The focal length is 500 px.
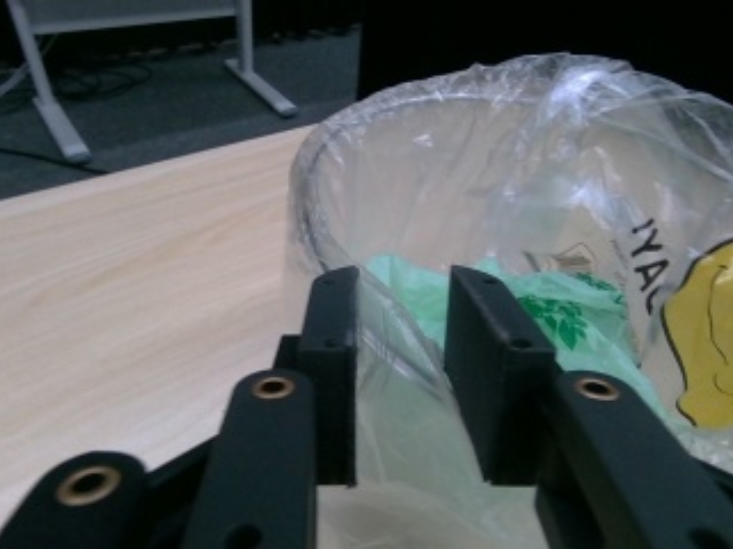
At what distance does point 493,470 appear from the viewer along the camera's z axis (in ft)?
0.266

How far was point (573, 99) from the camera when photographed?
0.200 meters

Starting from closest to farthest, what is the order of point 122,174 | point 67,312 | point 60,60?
point 67,312 < point 122,174 < point 60,60

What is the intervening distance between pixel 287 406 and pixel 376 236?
0.144 meters

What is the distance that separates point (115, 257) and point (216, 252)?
0.214 feet

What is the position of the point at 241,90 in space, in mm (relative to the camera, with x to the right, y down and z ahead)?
(-499, -738, 1979)

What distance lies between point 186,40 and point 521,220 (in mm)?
2352

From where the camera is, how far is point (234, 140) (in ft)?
5.619

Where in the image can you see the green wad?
(548,314)

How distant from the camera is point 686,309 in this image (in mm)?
179

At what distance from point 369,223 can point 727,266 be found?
0.127 m

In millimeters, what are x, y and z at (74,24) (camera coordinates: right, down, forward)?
(-944, -811, 1583)

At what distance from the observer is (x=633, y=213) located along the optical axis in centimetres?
20.0

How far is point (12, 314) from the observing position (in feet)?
0.938

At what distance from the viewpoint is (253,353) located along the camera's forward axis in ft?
0.949

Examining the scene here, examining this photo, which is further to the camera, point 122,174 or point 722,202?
point 122,174

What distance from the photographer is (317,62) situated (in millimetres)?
2253

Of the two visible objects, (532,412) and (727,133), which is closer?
(532,412)
